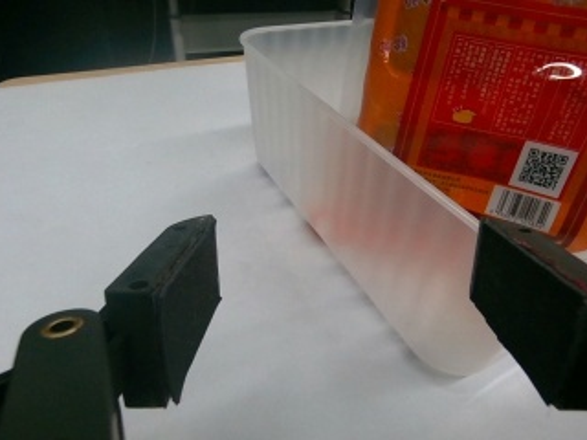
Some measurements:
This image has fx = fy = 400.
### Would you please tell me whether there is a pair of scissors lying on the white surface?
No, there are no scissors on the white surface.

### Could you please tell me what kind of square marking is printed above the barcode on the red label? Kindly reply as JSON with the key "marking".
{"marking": "QR code"}

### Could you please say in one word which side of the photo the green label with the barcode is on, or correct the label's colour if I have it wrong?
Red

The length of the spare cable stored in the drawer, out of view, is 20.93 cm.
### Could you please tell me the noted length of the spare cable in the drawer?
The spare cable in the drawer is noted as 20.93 cm long.

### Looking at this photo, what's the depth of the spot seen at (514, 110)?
It's 19.5cm away.

